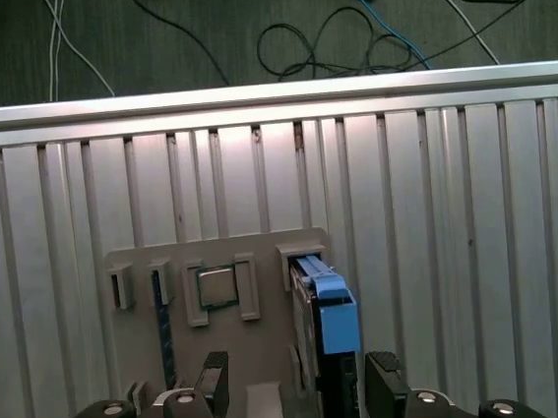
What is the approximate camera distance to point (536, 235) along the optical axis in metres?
0.386

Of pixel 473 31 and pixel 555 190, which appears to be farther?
pixel 473 31

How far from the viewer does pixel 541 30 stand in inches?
49.71

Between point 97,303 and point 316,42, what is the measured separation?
108.3 centimetres

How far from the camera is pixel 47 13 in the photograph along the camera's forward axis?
1169 millimetres

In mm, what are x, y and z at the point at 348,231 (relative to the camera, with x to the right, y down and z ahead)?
(67, 22, 377)

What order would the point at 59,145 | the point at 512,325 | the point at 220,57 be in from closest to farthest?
the point at 59,145 < the point at 512,325 < the point at 220,57

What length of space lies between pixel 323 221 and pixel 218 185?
0.344 feet

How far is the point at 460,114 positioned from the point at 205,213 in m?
0.267

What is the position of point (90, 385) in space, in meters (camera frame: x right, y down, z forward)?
(-0.179, 0.167, 0.361)

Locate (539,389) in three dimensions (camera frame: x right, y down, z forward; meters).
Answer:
(0.261, 0.181, 0.387)

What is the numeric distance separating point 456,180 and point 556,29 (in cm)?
126.4

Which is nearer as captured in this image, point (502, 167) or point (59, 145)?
point (59, 145)

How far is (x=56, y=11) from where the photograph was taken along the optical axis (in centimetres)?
117.0

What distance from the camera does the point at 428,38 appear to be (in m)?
1.239

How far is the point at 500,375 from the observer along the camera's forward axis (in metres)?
0.385

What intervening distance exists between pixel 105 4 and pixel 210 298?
46.40 inches

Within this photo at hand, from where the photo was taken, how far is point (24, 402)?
1.174 ft

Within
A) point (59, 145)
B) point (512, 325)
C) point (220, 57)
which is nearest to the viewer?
point (59, 145)

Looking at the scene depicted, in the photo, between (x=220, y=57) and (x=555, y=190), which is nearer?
(x=555, y=190)

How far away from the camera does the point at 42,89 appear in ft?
3.848

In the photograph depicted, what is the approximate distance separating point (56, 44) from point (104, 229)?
1091mm

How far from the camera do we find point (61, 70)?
1.174 metres
